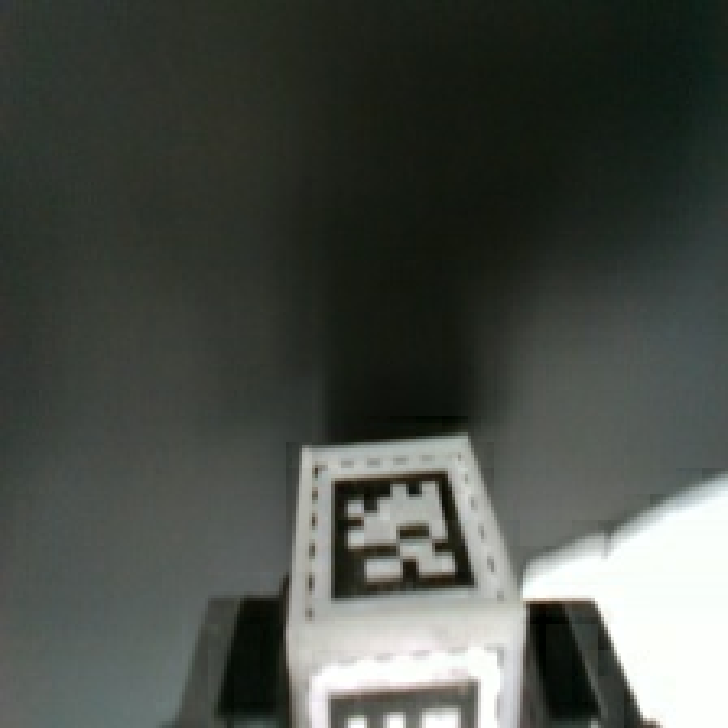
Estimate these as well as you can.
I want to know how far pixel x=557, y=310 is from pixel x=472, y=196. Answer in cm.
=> 2.1cm
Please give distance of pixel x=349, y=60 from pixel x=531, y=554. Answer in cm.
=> 6.8cm
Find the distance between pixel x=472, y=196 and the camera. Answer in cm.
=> 9.5cm
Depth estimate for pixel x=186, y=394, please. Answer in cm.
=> 10.1cm
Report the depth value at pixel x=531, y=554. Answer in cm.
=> 10.9cm
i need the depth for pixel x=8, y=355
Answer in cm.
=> 10.0cm
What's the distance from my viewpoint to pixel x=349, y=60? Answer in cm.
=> 9.0cm
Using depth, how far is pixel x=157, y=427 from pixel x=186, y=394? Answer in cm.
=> 0.7cm
